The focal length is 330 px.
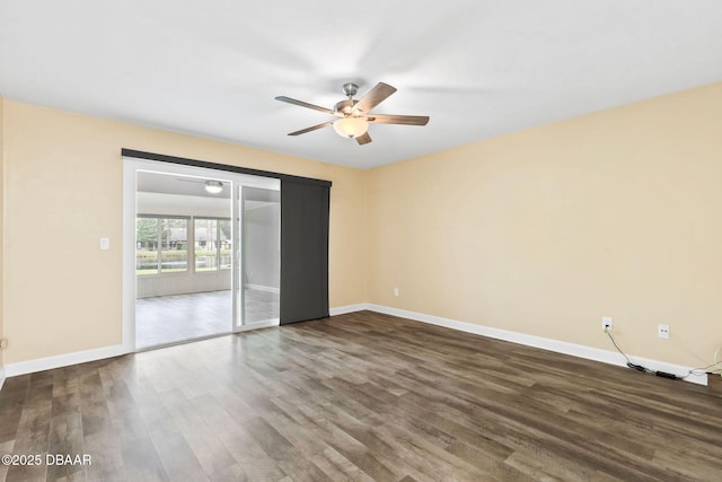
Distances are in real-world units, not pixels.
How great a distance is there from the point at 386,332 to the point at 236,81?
3.39 metres

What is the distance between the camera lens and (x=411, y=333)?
4383mm

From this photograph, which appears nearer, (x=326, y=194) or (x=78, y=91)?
(x=78, y=91)

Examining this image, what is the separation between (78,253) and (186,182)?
3.02 meters

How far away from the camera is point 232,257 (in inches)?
174

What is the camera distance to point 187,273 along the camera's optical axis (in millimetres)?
7910

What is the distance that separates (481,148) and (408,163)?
1.25 m

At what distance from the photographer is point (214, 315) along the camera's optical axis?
5.45 metres

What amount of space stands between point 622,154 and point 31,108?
226 inches

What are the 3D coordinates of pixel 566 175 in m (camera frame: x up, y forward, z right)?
(0.72, 3.57, 2.26)

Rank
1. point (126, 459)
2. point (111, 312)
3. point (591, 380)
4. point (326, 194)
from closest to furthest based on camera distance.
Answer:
point (126, 459)
point (591, 380)
point (111, 312)
point (326, 194)

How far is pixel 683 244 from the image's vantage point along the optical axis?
2900 millimetres

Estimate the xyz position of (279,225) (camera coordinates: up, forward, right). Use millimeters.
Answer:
(237, 4879, -1227)

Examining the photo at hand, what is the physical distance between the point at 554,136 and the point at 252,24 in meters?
3.31

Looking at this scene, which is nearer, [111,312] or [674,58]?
[674,58]

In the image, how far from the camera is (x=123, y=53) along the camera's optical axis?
2301mm

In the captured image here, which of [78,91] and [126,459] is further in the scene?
[78,91]

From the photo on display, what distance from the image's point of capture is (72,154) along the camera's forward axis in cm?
330

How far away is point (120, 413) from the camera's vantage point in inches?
90.6

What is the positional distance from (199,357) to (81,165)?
2.32m

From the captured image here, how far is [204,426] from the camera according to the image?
84.5 inches

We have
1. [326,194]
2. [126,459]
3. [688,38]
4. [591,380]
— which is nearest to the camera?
[126,459]

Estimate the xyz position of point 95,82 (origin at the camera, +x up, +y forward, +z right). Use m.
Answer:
(1.32, 2.71, -2.22)
